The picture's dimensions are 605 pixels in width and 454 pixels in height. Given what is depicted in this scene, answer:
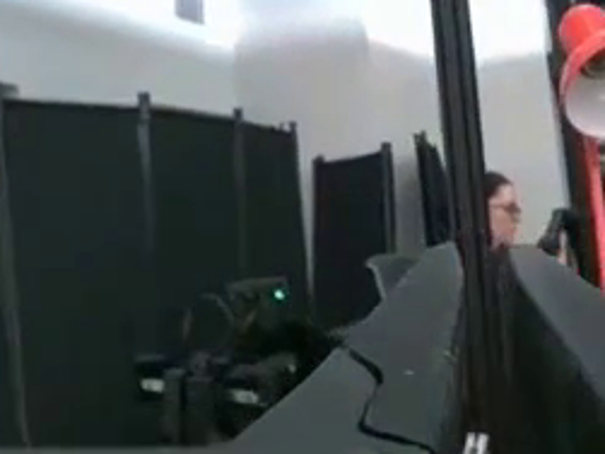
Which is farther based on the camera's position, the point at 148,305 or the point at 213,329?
the point at 148,305

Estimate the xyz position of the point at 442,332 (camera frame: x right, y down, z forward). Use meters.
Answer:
(0.014, 0.010, 0.079)

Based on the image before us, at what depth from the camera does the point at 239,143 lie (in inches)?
138.03

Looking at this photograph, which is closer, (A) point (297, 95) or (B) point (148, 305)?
(B) point (148, 305)

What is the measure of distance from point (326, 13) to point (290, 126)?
23.08 inches

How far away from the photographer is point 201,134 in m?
3.29

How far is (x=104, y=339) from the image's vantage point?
8.936ft

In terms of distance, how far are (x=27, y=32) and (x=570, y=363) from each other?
330.4cm

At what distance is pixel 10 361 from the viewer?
2.43m

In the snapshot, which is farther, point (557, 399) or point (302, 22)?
point (302, 22)

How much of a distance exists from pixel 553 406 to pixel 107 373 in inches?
108.20

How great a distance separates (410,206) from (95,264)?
5.156 ft

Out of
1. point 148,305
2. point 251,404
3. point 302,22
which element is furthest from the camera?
point 302,22

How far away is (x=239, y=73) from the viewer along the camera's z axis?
4.03 m

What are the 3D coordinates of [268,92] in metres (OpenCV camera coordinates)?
(-0.158, -0.672, 3.962)

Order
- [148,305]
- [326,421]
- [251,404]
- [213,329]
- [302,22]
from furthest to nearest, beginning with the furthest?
[302,22]
[148,305]
[213,329]
[251,404]
[326,421]

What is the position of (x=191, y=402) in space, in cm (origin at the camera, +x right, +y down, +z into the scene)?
(-10.5, 17.1, 82.3)

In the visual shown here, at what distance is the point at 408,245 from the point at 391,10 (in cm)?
115.2

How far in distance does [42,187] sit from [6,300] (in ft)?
1.22

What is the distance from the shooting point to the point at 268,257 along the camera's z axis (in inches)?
140.37

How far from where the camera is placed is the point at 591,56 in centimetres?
71.3

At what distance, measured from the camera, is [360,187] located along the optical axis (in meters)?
3.83

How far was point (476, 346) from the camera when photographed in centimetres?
82.3
